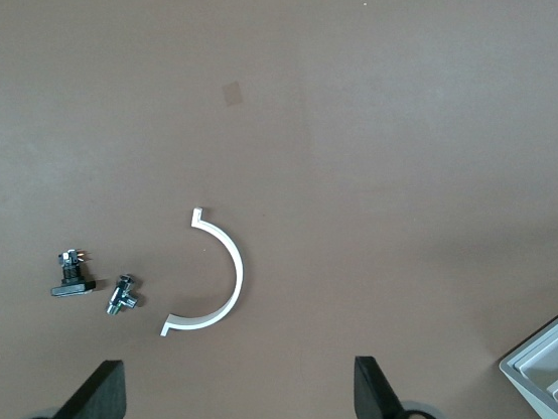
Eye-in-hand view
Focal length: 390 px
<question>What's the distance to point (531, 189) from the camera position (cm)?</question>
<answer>56.5 centimeters.</answer>
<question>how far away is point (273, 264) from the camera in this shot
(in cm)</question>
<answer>The camera is 56.5 centimeters from point (273, 264).</answer>
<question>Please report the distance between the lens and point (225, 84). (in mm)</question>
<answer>536 millimeters from the camera.</answer>
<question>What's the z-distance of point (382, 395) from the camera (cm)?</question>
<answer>Its depth is about 11.9 centimeters.</answer>
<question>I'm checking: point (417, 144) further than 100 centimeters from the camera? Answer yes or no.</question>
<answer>no</answer>
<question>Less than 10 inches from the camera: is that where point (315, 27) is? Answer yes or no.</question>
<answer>no</answer>
